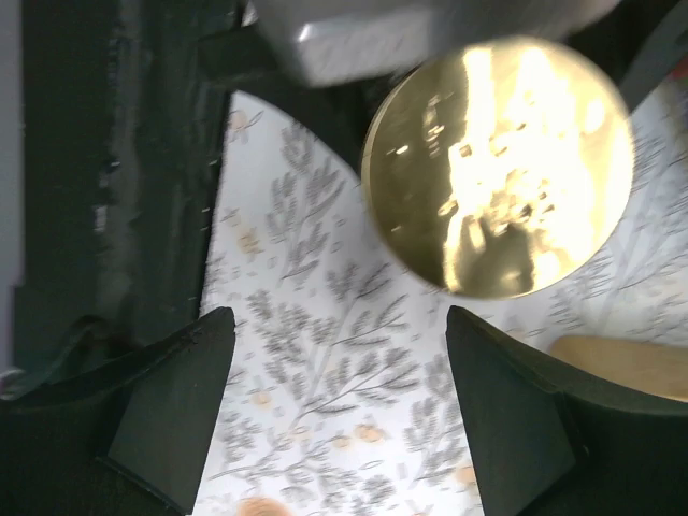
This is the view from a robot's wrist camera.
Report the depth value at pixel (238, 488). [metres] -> approx. 0.280 metres
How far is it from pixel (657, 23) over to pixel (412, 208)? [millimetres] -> approx. 78 millimetres
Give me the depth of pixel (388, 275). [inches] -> approx. 8.6 inches
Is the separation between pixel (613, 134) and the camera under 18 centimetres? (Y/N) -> Y
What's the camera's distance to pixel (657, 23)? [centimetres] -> approx. 10.4 centimetres
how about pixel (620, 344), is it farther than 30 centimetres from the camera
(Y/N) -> N
